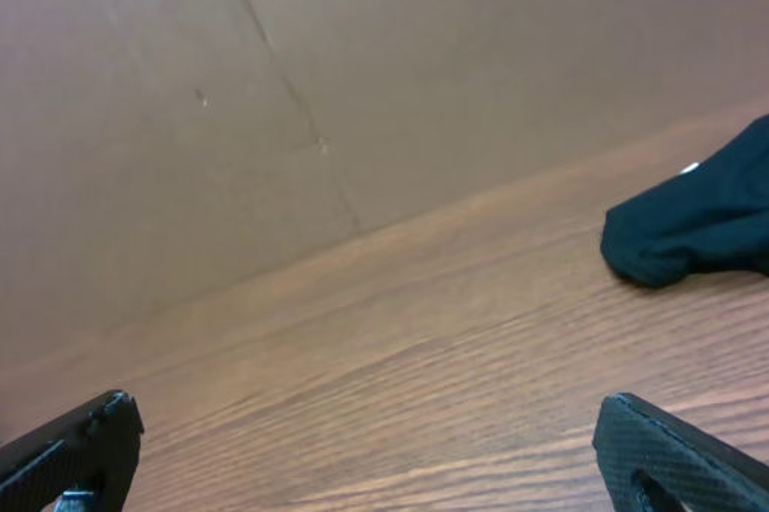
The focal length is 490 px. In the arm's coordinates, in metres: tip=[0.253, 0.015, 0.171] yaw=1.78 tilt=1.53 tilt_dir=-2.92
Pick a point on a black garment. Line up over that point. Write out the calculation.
Black garment: pixel (756, 212)
Spot straight below the gripper: below the image
Offset right in the image ≈ 0.225 m
Offset up in the image ≈ 0.248 m
Image right, in the arm's axes = (cos(yaw), sin(yaw)) = (cos(1.78), sin(1.78)) = (-0.208, 0.978)
Image up, in the arm's axes = (-sin(yaw), cos(yaw)) = (-0.978, -0.208)
Move = offset right × image right + offset up × image up = 0.225 × (-0.208, 0.978) + 0.248 × (-0.978, -0.208) = (-0.289, 0.168) m
Goal = tip + move = (0.253, 0.015) + (-0.289, 0.168) = (-0.036, 0.183) m
Distance to move = √((-0.289)² + 0.168²) = 0.334 m
Already lined up (within 0.02 m)? 0.334 ≥ 0.02, so no
